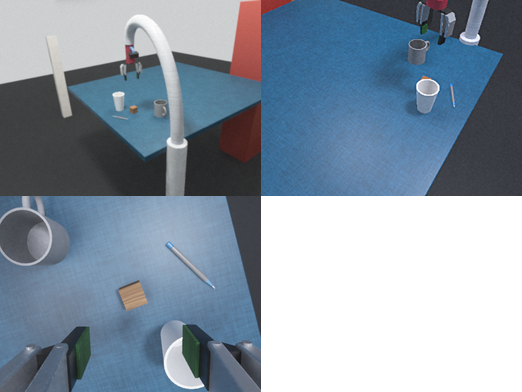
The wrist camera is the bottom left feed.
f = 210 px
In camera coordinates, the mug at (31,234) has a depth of 33.2 cm.
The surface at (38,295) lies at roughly 35.1 cm from the camera.
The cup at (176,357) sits 32.6 cm from the camera.
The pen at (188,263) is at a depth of 33.4 cm.
